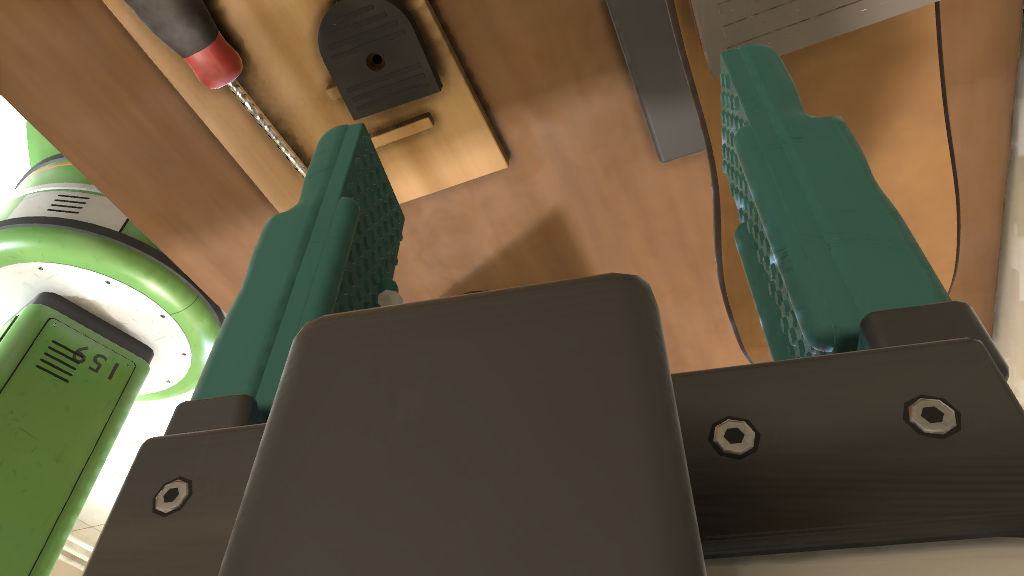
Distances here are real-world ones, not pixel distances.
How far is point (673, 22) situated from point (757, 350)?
16.0 centimetres

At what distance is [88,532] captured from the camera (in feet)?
8.873

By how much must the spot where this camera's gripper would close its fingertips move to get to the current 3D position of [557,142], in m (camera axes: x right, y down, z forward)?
(0.023, -0.065, 0.311)

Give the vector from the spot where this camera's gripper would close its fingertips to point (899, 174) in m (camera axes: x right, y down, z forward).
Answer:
(0.125, -0.006, 0.083)

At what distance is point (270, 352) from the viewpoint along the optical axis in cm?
10.6

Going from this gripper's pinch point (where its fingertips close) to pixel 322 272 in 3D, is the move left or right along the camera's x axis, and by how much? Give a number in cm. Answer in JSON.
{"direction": "left", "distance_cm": 4.0}

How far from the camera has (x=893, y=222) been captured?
0.095 meters

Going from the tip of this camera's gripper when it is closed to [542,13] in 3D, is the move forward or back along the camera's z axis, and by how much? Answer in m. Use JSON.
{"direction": "forward", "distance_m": 0.250}

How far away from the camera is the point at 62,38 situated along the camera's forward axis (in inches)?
16.60

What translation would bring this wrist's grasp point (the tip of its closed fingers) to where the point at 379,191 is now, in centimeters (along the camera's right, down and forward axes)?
(-3.7, 1.1, -0.2)

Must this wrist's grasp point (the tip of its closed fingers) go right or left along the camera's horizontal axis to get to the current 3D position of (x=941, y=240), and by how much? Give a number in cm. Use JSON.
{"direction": "right", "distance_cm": 15.1}

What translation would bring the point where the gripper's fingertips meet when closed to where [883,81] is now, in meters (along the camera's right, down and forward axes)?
(0.106, -0.031, 0.059)

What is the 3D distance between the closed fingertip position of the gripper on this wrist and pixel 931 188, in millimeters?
163

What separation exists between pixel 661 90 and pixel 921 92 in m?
0.218

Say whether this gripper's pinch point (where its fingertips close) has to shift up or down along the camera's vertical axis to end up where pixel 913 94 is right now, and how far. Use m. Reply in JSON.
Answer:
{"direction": "up", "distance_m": 0.028}

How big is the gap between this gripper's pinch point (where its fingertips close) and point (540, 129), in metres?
0.313

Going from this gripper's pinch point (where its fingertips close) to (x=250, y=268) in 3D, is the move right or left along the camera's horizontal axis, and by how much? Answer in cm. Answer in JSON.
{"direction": "left", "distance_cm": 5.3}

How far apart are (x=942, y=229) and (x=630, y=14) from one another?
0.688ft

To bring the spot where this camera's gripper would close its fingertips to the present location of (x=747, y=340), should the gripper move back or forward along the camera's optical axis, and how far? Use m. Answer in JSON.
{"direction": "forward", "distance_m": 0.147}

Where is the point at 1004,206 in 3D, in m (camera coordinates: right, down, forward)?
(0.351, -0.058, 0.497)
